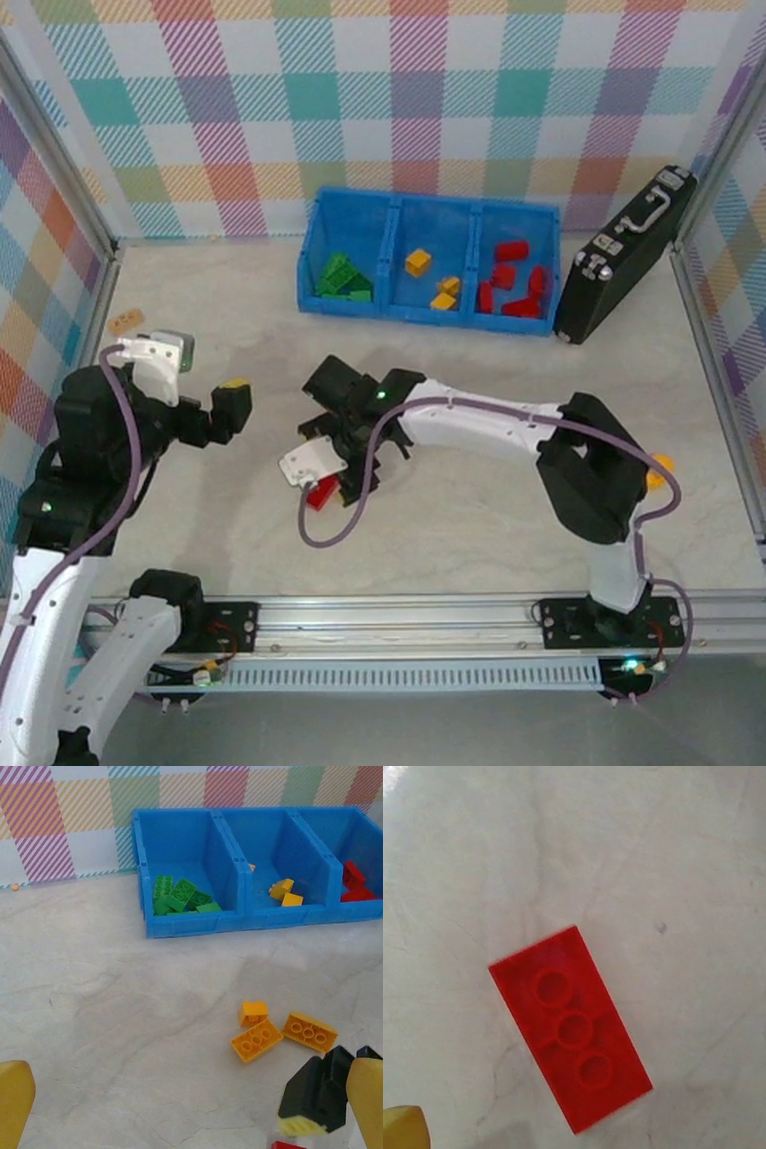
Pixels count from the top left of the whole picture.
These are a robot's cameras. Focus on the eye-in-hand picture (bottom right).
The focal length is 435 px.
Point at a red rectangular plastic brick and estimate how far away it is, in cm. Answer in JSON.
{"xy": [570, 1028], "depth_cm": 14.3}
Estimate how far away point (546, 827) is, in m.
0.162
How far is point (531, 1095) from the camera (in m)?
0.164
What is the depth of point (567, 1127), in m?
0.168
